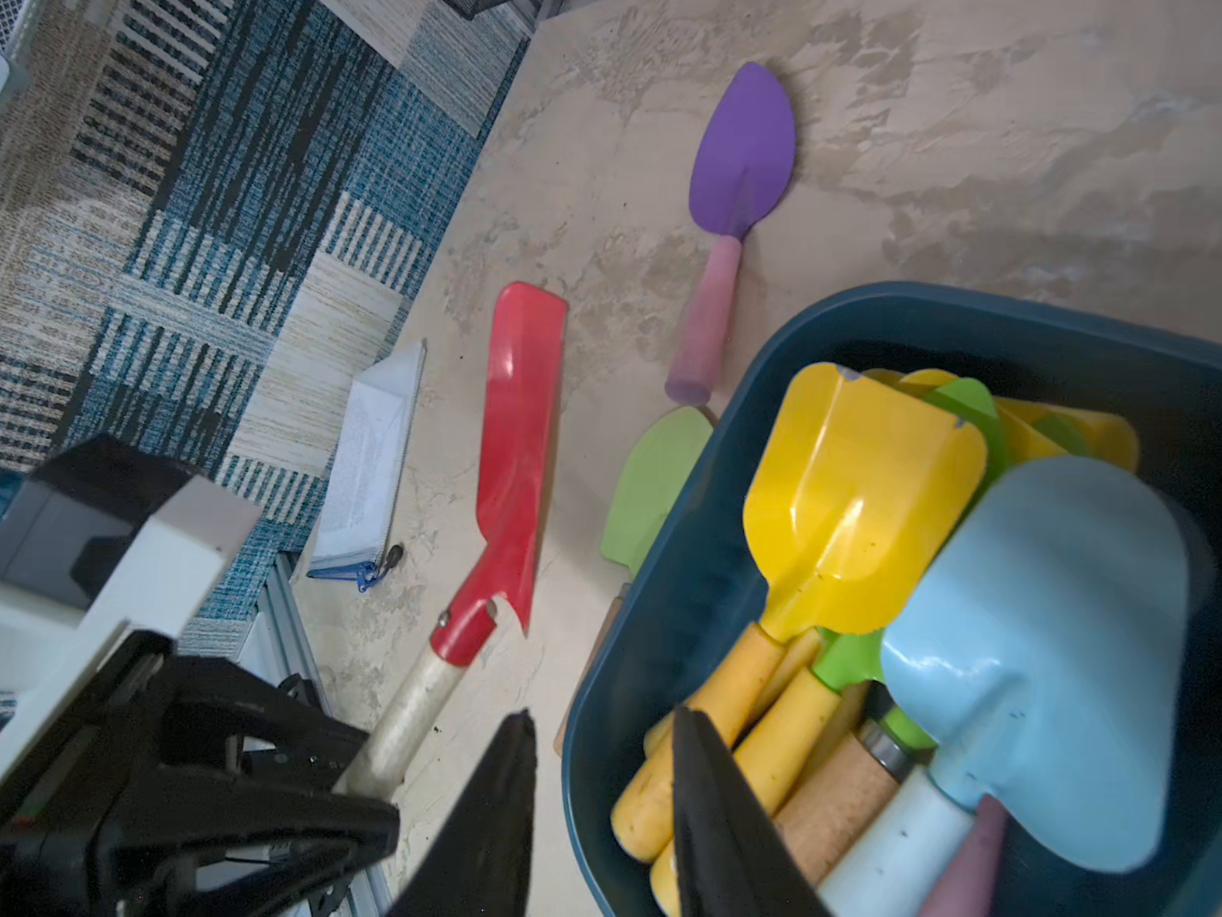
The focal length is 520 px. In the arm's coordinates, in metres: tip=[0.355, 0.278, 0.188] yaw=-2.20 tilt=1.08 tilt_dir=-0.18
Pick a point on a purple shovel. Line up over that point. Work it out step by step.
Purple shovel: pixel (745, 156)
Spot straight below the gripper: (839, 735)
Offset right in the picture ≈ -0.005 m
Offset up in the picture ≈ 0.308 m
Picture right, in the arm's axes = (cos(yaw), sin(yaw)) = (cos(-2.20), sin(-2.20)) = (-0.589, -0.808)
Picture up, in the arm's axes = (-sin(yaw), cos(yaw)) = (0.808, -0.589)
Move = offset right × picture right + offset up × picture up = -0.005 × (-0.589, -0.808) + 0.308 × (0.808, -0.589) = (0.252, -0.177) m
New position = tip + move = (0.355, 0.278) + (0.252, -0.177) = (0.607, 0.101) m
Distance to move = √(0.252² + (-0.177)²) = 0.308 m
Lined up before moving (within 0.02 m)? 0.308 ≥ 0.02, so no
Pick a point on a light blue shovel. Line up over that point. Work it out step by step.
Light blue shovel: pixel (1035, 637)
Spot straight below the gripper: (839, 735)
Offset right in the picture ≈ 0.066 m
Offset up in the picture ≈ 0.023 m
Picture right, in the arm's axes = (cos(yaw), sin(yaw)) = (cos(-2.20), sin(-2.20)) = (-0.589, -0.808)
Picture up, in the arm's axes = (-sin(yaw), cos(yaw)) = (0.808, -0.589)
Move = offset right × picture right + offset up × picture up = 0.066 × (-0.589, -0.808) + 0.023 × (0.808, -0.589) = (-0.020, -0.067) m
New position = tip + move = (0.355, 0.278) + (-0.020, -0.067) = (0.335, 0.211) m
Distance to move = √((-0.020)² + (-0.067)²) = 0.070 m
Lined up before moving (within 0.02 m)? 0.070 ≥ 0.02, so no
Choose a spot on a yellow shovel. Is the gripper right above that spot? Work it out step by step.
Yellow shovel: pixel (875, 463)
Spot straight below the gripper: (839, 735)
Offset right in the picture ≈ 0.036 m
Offset up in the picture ≈ 0.082 m
Picture right, in the arm's axes = (cos(yaw), sin(yaw)) = (cos(-2.20), sin(-2.20)) = (-0.589, -0.808)
Picture up, in the arm's axes = (-sin(yaw), cos(yaw)) = (0.808, -0.589)
Move = offset right × picture right + offset up × picture up = 0.036 × (-0.589, -0.808) + 0.082 × (0.808, -0.589) = (0.045, -0.077) m
New position = tip + move = (0.355, 0.278) + (0.045, -0.077) = (0.400, 0.201) m
Distance to move = √(0.045² + (-0.077)²) = 0.089 m
Lined up (within 0.02 m)? 0.089 ≥ 0.02, so no
